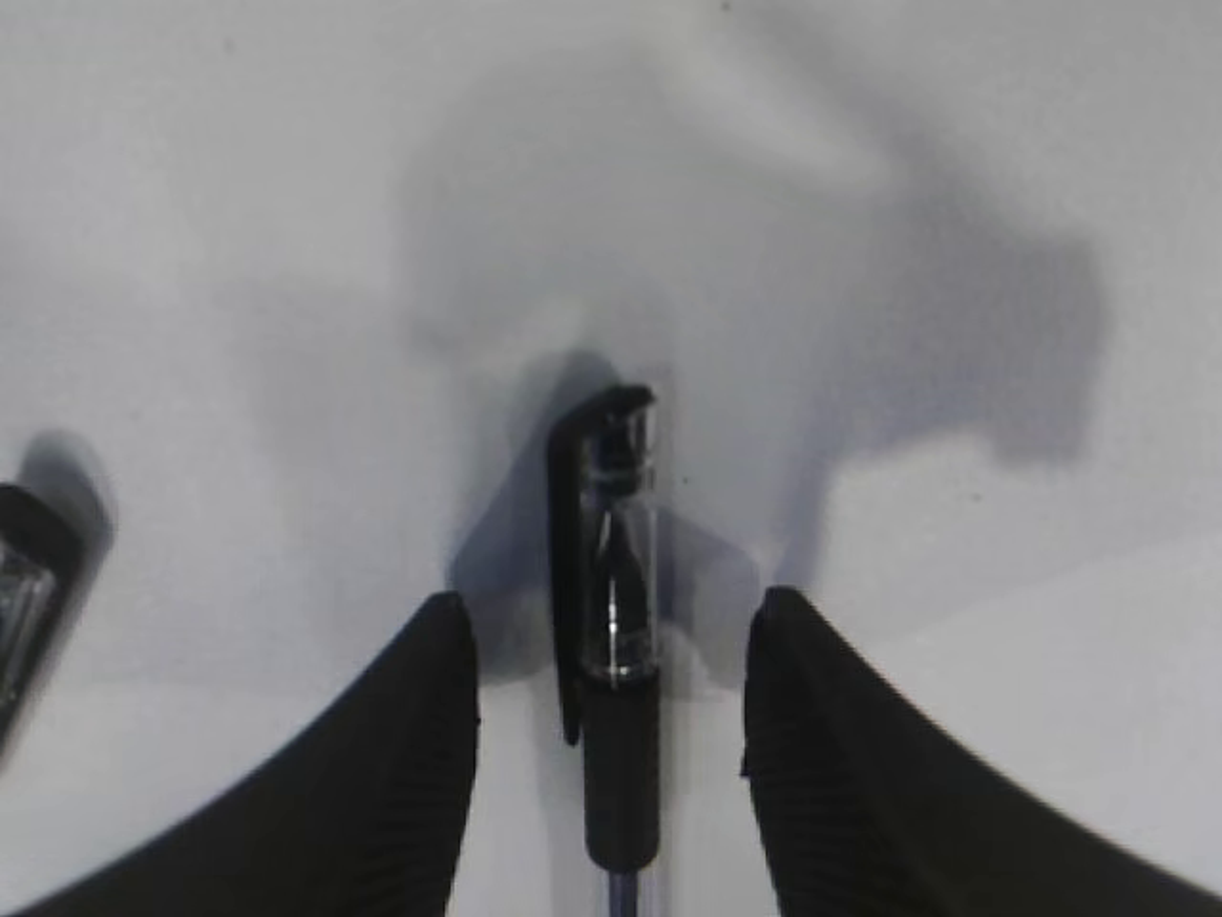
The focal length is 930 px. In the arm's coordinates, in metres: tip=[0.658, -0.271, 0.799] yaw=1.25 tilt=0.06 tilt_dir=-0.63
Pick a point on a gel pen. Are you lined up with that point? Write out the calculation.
Gel pen: at (615, 633)
Spot straight below the gripper: (605, 618)
Gap right in the image ≈ 0.001 m
Gap up in the image ≈ 0.003 m
Image right, in the arm's axes = (cos(yaw), sin(yaw)) = (cos(1.25), sin(1.25)) = (0.315, 0.949)
Image up, in the arm's axes = (-sin(yaw), cos(yaw)) = (-0.949, 0.315)
Move = gap right × image right + gap up × image up = 0.001 × (0.315, 0.949) + 0.003 × (-0.949, 0.315) = (-0.003, 0.002) m
Goal = tip + move = (0.658, -0.271) + (-0.003, 0.002) = (0.655, -0.269) m
Length of the move = √((-0.003)² + 0.002²) = 0.004 m
Lined up (within 0.02 m)? 0.004 < 0.02, so yes
